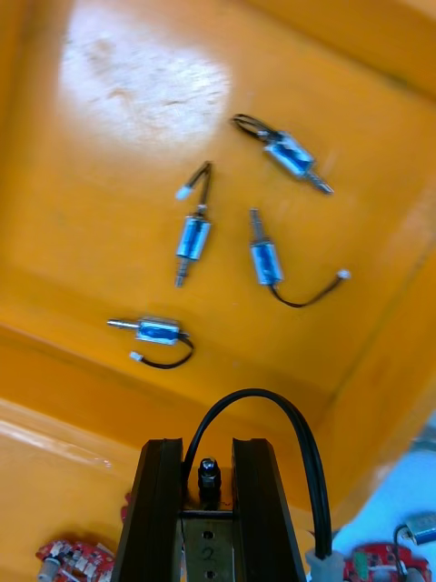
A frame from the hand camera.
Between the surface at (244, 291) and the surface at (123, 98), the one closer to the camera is the surface at (123, 98).
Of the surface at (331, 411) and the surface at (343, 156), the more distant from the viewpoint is the surface at (331, 411).
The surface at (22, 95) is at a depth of 231 millimeters.
